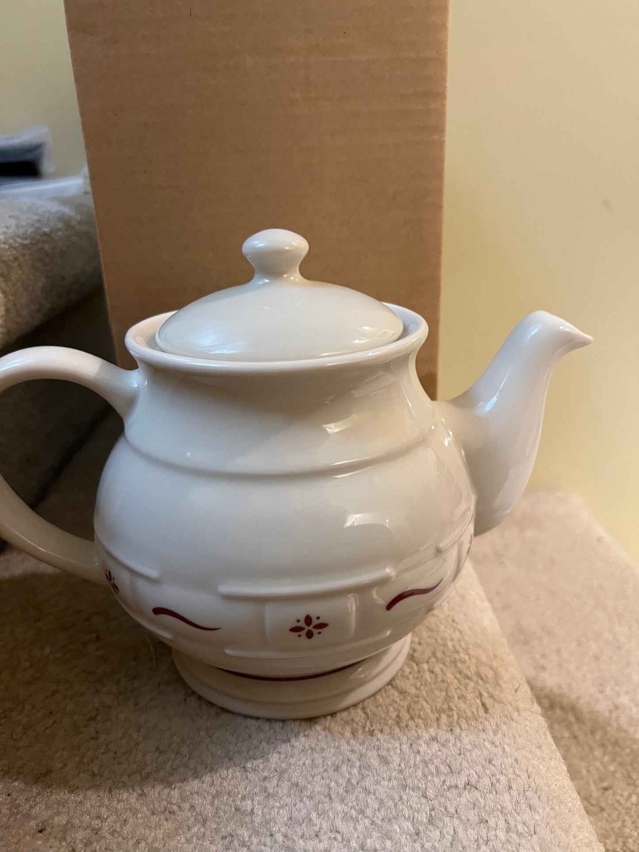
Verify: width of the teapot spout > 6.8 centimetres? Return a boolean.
false

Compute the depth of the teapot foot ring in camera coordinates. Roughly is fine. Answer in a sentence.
The teapot foot ring is at a depth of 36 centimetres.

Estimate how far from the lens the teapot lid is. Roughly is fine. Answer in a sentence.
By my estimate, the teapot lid is 32 centimetres from the camera.

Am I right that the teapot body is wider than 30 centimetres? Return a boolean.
false

